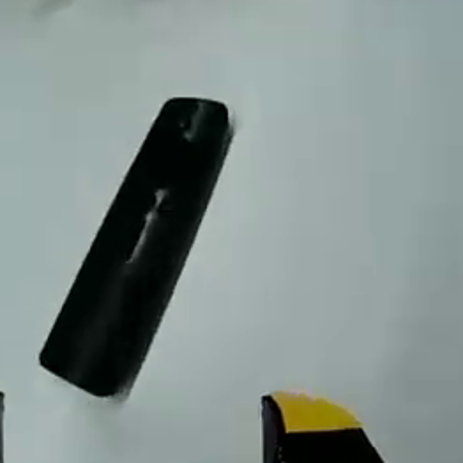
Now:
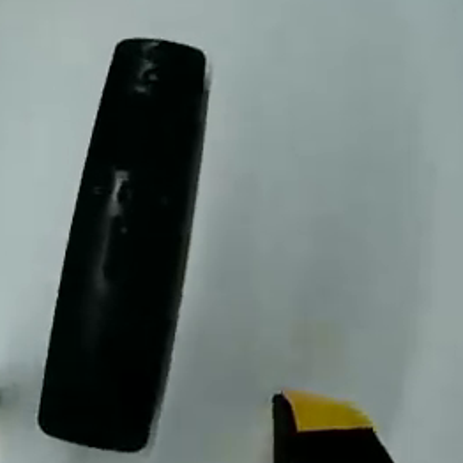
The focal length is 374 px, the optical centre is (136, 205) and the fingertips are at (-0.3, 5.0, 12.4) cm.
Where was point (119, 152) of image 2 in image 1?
[148, 174]
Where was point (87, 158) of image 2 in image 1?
[122, 186]
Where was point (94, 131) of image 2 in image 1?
[132, 166]
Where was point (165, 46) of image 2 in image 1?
[198, 99]
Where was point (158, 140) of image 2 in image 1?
[179, 167]
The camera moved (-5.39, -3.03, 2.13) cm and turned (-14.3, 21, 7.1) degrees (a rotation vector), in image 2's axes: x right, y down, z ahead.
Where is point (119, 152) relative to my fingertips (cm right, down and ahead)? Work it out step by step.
Match in image 1: (148, 174)
Lens distortion: small
Corrected for the turn = (148, 174) rotated by (14.3, -21, -7.1) degrees = (-9, 78)
Shift in x = -9 - 119 = -128 px
Pixels from centre = -9 - 136 = -145 px
Depth = (focal length * move right - pixels from centre * move ahead) / shift = (374 * (-5.39) - (-145) * 2.13) / (-128) = (-2015.86 - (-308.85)) / (-128) = -1707.01 / (-128) = 13.3 cm
Right of the camera = (x - centre x) * depth / focal length = (119 - 136) * 13.3 / 374 = -0.6 cm
Down from the camera = (y - centre y) * depth / focal length = (152 - 205) * 13.3 / 374 = -1.9 cm
Offset = (right, down, depth) - fingertips = (-0.6, -1.9, 13.3) - (-0.3, 5.0, 12.4) = (-0.3, -6.9, 0.9) cm
Between the fingers? no
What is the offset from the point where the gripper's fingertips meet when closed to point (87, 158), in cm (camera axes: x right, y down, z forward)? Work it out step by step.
Match in image 1: (122, 186)
Lens distortion: small
Corrected for the turn = (122, 186) rotated by (14.3, -21, -7.1) degrees = (-38, 94)
Shift in x = -38 - 87 = -125 px
Pixels from centre = -38 - 136 = -174 px
Depth = (focal length * move right - pixels from centre * move ahead) / shift = (374 * (-5.39) - (-174) * 2.13) / (-125) = (-2015.86 - (-370.62)) / (-125) = -1645.24 / (-125) = 13.2 cm
Right of the camera = (x - centre x) * depth / focal length = (87 - 136) * 13.2 / 374 = -1.7 cm
Down from the camera = (y - centre y) * depth / focal length = (158 - 205) * 13.2 / 374 = -1.7 cm
Offset = (right, down, depth) - fingertips = (-1.7, -1.7, 13.2) - (-0.3, 5.0, 12.4) = (-1.4, -6.7, 0.8) cm
Between the fingers? no
